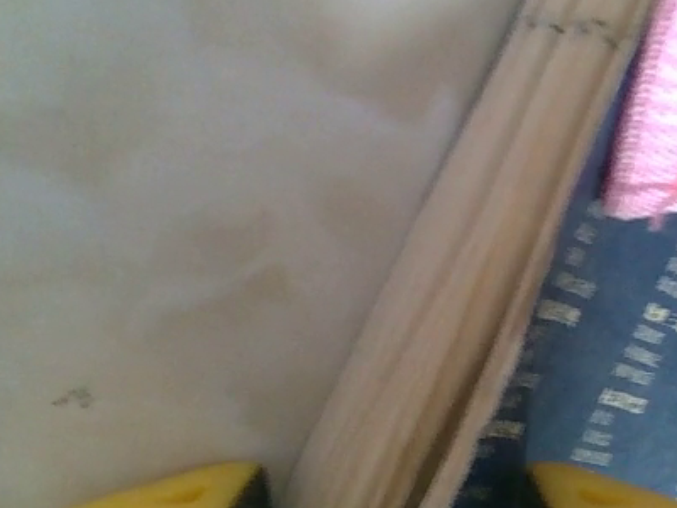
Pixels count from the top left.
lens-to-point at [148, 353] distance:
81 mm.
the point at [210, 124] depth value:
75 mm.
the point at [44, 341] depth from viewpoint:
76 mm.
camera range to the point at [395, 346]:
84 mm.
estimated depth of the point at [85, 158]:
72 mm.
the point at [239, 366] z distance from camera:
86 mm.
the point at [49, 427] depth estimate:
80 mm.
